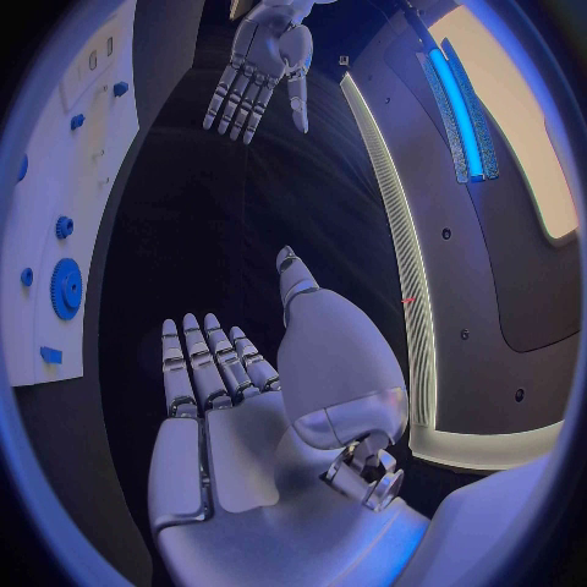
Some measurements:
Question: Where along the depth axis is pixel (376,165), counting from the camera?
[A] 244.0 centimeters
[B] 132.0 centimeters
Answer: [B] 132.0 centimeters

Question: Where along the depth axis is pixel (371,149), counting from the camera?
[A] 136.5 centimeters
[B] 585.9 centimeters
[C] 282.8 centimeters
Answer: [A] 136.5 centimeters

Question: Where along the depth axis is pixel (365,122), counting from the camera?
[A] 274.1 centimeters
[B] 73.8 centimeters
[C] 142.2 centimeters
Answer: [C] 142.2 centimeters

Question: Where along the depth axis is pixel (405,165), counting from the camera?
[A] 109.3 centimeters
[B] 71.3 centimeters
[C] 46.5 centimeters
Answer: [A] 109.3 centimeters

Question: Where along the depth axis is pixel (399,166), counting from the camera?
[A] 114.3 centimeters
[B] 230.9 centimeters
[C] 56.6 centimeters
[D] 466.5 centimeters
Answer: [A] 114.3 centimeters

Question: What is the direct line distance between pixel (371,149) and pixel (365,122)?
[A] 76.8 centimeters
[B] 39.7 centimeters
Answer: [B] 39.7 centimeters

